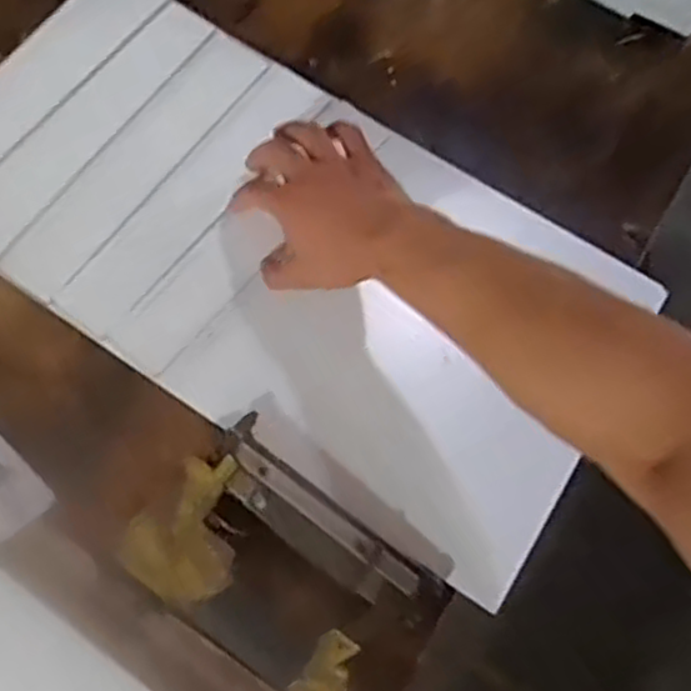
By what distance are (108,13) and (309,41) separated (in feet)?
0.606

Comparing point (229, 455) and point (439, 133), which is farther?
point (439, 133)

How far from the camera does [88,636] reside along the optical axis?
1.753 ft

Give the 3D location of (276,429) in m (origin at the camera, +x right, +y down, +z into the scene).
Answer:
(-0.052, 0.062, 0.619)

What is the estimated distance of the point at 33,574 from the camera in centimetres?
53.8

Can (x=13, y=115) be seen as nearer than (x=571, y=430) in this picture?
No

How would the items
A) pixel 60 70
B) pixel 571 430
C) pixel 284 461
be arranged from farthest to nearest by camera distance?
pixel 60 70 > pixel 284 461 > pixel 571 430

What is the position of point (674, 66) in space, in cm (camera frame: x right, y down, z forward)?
(28.6, -24.6, 77.8)

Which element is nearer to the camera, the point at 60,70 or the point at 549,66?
the point at 60,70

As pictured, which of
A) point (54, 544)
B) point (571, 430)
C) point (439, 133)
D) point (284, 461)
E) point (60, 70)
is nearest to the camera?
point (571, 430)

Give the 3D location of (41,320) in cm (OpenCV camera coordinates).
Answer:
(-23.4, -1.9, 62.3)

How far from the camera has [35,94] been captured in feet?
2.234

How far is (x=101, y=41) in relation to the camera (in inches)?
27.68

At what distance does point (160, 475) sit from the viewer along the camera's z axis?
0.581 metres

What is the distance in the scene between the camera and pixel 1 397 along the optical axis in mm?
600

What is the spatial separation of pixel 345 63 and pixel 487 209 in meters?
0.190

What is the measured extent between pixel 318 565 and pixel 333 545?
0.017 m

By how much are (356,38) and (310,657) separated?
1.761ft

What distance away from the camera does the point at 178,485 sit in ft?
1.884

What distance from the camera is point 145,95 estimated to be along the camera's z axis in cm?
70.1

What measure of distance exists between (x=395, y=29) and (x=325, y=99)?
0.125 m

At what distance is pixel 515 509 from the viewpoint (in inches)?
25.42

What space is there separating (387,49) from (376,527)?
434mm
